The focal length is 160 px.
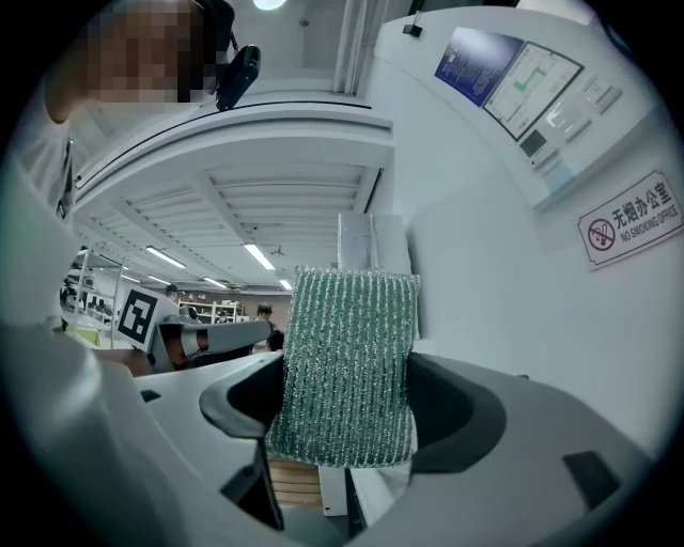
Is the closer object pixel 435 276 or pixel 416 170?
pixel 435 276

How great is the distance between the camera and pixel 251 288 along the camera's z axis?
5.36 m

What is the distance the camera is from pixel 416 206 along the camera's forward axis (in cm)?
81.9

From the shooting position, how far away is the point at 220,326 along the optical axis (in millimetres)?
138

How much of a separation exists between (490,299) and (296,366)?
561 mm

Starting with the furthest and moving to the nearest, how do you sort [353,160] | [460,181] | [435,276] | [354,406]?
[353,160]
[435,276]
[460,181]
[354,406]

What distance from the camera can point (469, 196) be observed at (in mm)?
455

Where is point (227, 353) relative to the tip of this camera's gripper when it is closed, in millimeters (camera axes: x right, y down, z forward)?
(-118, 32, 35)

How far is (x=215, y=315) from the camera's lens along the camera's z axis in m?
4.70

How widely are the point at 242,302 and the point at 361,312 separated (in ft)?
21.10

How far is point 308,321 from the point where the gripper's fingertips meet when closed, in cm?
3.5

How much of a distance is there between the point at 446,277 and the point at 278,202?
2.06 metres

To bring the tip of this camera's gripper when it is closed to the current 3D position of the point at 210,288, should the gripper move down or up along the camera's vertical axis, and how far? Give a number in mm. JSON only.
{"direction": "down", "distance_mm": 509}

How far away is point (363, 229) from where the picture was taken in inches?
31.96

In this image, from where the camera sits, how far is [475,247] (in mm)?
451

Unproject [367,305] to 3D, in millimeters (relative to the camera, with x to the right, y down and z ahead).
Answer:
(13, 17, 88)

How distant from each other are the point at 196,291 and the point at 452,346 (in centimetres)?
759.1

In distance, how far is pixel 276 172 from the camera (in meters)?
1.48

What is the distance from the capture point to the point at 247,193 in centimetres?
171.4

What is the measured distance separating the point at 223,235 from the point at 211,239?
16.29 inches

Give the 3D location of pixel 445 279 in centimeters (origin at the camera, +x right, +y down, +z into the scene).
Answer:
(41.7, 2.2, 59.7)

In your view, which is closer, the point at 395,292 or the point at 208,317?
the point at 395,292

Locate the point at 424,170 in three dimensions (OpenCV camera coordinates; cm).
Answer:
(42.8, -54.5, 71.0)

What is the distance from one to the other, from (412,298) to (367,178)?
166.9 cm

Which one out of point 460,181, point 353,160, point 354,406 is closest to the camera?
point 354,406

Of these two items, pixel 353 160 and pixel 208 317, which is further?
pixel 208 317

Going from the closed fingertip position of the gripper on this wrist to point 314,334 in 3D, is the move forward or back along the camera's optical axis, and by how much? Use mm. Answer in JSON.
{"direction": "back", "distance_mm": 23}
